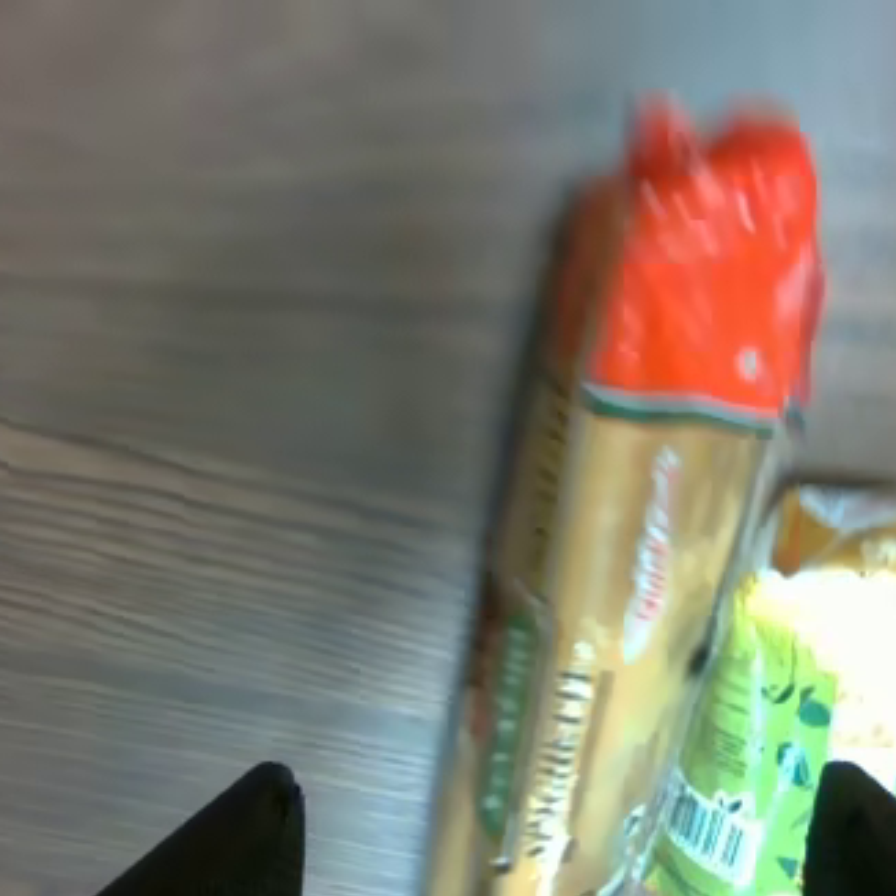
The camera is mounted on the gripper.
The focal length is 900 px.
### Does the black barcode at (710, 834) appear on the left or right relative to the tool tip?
Right

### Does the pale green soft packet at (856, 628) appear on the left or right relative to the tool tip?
Right

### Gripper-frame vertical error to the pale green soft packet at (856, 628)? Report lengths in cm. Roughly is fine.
Down 6 centimetres

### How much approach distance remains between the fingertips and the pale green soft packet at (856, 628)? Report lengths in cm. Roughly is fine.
13 centimetres

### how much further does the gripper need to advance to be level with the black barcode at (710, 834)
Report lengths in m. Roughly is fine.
0.11 metres

